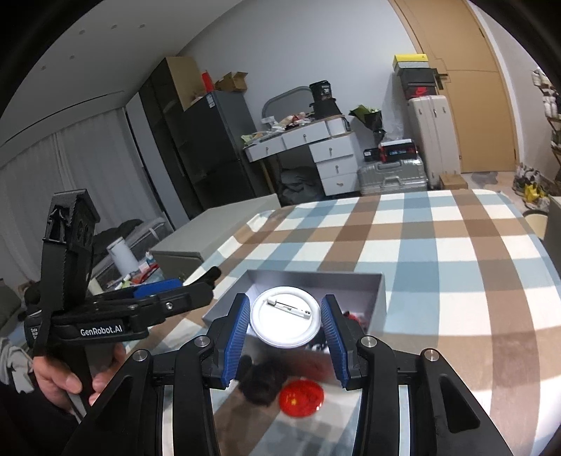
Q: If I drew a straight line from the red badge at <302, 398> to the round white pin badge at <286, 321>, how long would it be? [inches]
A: ~4.2 in
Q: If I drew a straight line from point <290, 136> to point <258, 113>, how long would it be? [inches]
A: ~30.9 in
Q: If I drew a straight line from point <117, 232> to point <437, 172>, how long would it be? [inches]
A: ~116.6 in
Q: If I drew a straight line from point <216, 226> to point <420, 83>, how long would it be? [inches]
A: ~66.4 in
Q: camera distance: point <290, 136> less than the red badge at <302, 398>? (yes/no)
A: no
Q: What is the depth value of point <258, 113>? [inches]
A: Point <258, 113> sits about 81.6 in away.
